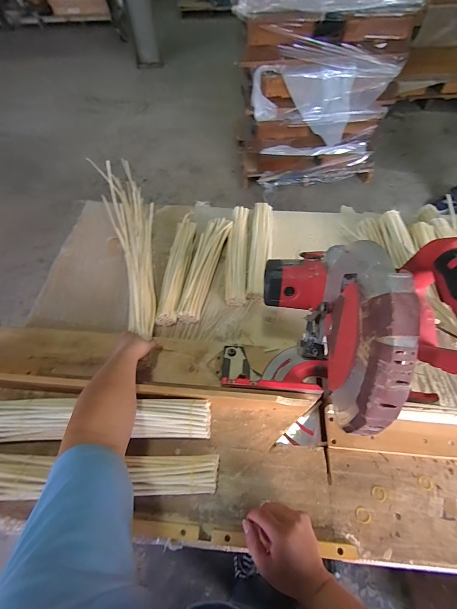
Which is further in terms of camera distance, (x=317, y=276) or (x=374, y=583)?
(x=374, y=583)

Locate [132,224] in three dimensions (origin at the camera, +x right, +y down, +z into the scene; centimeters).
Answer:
(-32.7, -27.2, 100.4)

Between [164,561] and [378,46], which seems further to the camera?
[378,46]

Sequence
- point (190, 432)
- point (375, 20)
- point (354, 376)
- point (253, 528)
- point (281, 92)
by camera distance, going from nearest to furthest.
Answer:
point (354, 376), point (253, 528), point (190, 432), point (375, 20), point (281, 92)

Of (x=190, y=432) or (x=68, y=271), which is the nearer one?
(x=190, y=432)

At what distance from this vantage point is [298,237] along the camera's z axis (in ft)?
3.366

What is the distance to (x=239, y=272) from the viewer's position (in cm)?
88.4

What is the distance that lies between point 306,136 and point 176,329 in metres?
1.862

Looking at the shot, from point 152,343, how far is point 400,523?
575 millimetres

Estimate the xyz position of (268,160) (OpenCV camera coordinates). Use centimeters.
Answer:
(30.3, -109.6, 224.1)

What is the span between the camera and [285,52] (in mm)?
1618

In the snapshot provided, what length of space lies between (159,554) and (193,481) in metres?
1.011

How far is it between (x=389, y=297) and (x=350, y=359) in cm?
10.3

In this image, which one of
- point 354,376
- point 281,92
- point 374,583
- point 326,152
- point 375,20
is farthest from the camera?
point 326,152

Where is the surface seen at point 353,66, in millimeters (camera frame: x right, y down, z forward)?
(708, -1351, 1673)

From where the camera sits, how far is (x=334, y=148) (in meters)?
2.107

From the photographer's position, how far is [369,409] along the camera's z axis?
34.0 cm

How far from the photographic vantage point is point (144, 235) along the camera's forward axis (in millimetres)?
965

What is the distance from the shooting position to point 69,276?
0.929 metres

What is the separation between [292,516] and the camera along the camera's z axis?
0.437 meters

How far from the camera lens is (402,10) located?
1457 millimetres

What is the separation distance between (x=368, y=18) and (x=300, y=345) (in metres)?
1.825

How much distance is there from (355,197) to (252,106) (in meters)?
0.988
